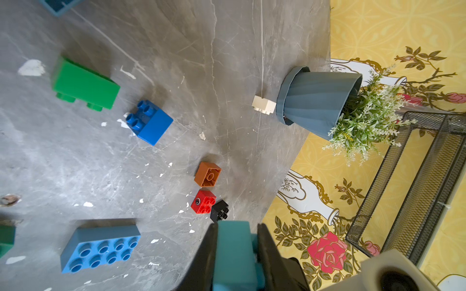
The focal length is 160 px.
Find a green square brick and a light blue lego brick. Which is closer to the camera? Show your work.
Green square brick: at (76, 83), depth ~ 10.7 cm
Light blue lego brick: at (96, 246), depth ~ 17.1 cm
Depths: 10.7 < 17.1
Closer: green square brick
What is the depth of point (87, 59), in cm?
12.8
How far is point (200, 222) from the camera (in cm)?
33.1
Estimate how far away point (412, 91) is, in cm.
51.3
